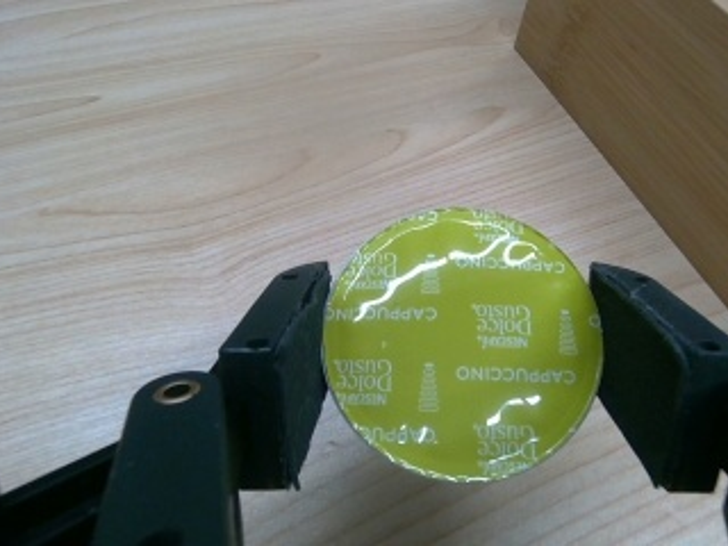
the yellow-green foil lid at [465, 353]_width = 4.6 cm
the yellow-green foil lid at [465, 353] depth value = 7.9 cm
